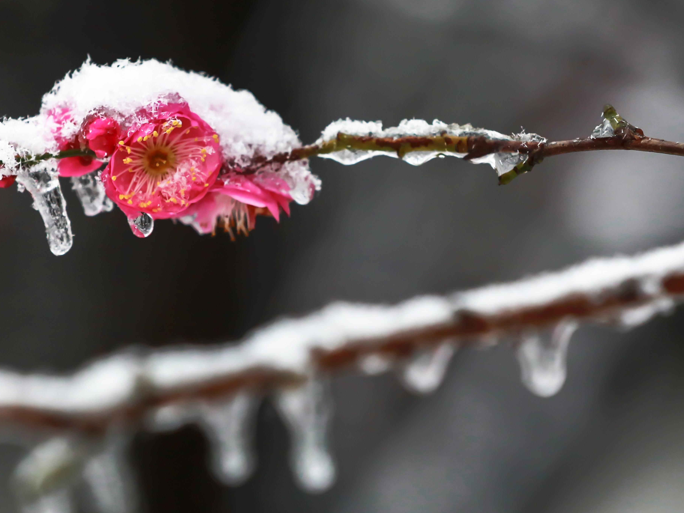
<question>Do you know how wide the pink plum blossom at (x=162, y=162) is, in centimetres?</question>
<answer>2.4 cm</answer>
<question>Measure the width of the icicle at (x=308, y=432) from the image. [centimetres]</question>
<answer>0.7 cm</answer>
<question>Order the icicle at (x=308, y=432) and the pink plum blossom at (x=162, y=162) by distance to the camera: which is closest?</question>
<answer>The icicle</answer>
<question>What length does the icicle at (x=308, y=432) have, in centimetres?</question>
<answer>1.9 cm</answer>
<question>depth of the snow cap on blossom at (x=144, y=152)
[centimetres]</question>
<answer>16.8 cm</answer>
